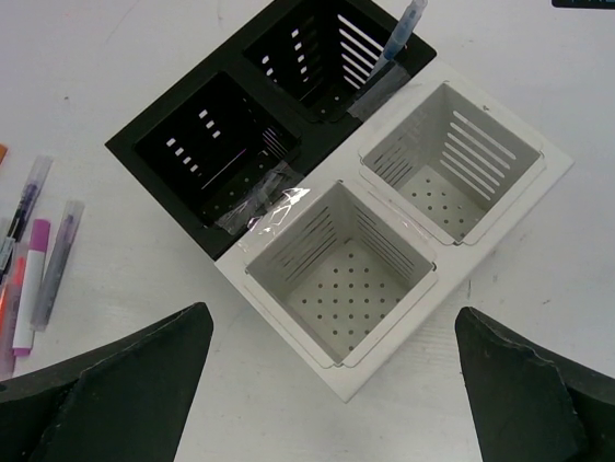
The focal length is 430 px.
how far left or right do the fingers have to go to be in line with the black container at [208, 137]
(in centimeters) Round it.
Left 10 cm.
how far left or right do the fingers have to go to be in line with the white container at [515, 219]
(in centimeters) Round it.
Right 10 cm.
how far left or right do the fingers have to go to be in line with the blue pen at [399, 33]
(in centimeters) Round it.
Right 3 cm.
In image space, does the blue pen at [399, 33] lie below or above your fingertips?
Above.
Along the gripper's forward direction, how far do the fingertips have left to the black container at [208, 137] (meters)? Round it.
About 0.19 m.
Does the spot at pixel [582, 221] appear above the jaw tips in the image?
Yes.
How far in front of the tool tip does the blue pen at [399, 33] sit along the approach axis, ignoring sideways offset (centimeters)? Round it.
About 18 cm.
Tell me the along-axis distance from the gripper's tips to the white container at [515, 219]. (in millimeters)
About 90 mm.
